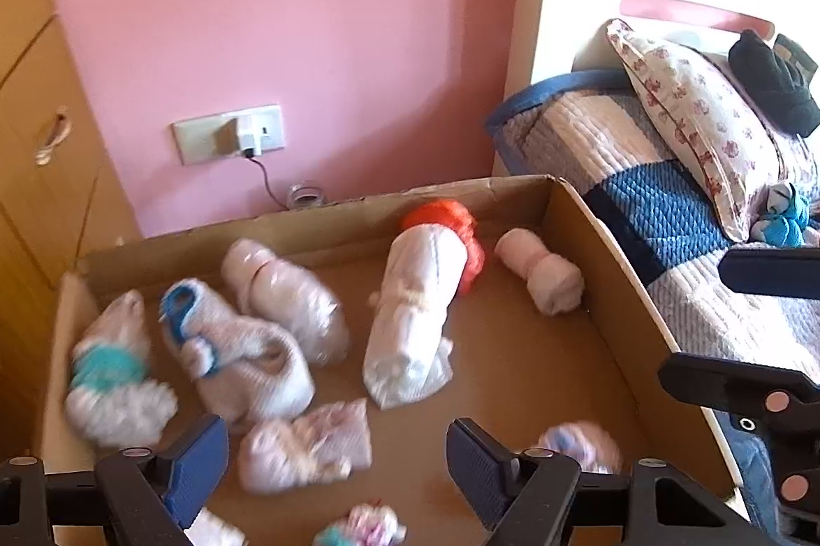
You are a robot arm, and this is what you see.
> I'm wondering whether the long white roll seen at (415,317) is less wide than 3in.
yep
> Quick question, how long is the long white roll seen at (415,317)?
About 3.8in, I think.
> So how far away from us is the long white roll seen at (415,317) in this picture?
Approximately 9.8in.
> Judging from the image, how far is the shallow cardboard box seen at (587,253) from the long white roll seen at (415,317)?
4.8in
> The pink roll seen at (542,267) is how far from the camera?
The depth is 11.2in.
